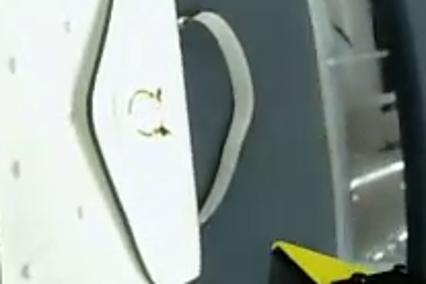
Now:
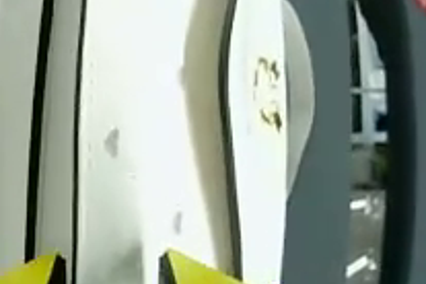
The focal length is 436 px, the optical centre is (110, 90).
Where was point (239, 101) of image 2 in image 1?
[110, 130]
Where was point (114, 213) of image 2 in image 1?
[23, 211]
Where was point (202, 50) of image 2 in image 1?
[77, 97]
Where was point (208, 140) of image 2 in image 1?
[90, 155]
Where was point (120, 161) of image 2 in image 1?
[22, 180]
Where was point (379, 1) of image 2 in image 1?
out of view
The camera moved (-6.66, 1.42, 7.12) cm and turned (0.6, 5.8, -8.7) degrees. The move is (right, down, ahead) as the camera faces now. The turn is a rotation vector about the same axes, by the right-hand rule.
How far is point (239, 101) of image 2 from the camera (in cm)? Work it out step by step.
Same point in image 1: (110, 130)
Lens distortion: too large to triangulate
Depth by eye ~ 14.0 cm
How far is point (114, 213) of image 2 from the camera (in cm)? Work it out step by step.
Same point in image 1: (23, 211)
Lens distortion: too large to triangulate
Depth by eye ~ 10.4 cm
